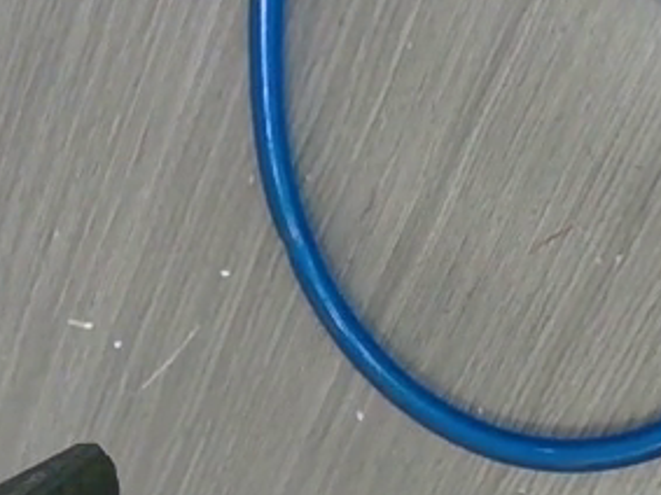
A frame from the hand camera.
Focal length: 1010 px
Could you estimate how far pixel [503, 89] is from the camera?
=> Roughly 341 mm.
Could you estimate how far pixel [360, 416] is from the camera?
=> Roughly 371 mm.
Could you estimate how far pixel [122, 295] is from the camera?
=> Roughly 401 mm.
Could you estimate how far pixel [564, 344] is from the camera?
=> Roughly 342 mm.
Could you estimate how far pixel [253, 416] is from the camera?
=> Roughly 387 mm.
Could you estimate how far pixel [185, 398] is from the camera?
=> Roughly 396 mm.
